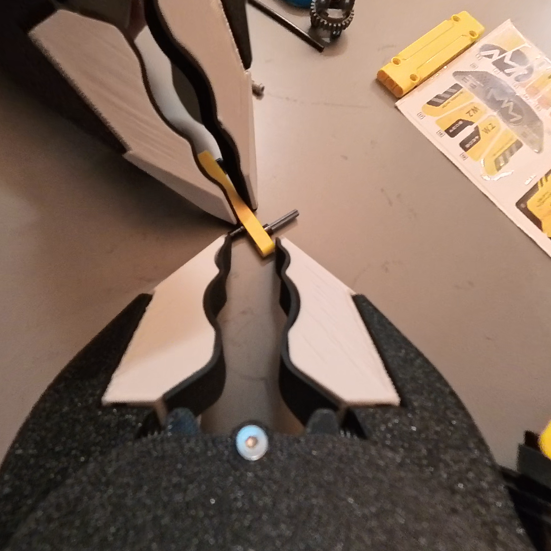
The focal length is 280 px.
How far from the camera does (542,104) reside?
20.5 cm

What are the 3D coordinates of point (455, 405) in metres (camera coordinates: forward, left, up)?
(0.066, -0.040, -0.029)

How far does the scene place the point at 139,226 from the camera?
0.487 feet

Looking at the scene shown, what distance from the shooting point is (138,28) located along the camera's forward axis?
123 millimetres

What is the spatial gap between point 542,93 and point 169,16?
25.7 centimetres

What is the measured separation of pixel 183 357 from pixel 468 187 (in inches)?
7.86

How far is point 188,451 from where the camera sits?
0.167 ft

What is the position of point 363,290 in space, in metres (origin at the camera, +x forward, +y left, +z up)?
(0.160, -0.049, -0.008)

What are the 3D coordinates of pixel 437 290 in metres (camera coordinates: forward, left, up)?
(0.166, -0.092, -0.008)

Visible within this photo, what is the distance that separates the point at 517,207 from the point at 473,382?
0.373 feet

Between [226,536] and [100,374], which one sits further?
[100,374]

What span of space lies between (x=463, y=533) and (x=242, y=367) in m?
0.108

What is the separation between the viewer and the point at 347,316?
0.088 m

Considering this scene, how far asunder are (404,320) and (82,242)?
0.594 feet

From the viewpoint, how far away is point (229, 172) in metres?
0.141

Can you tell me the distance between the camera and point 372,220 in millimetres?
170

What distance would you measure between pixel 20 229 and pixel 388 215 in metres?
0.207

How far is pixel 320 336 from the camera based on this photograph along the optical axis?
81 mm

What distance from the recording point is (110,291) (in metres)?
0.140
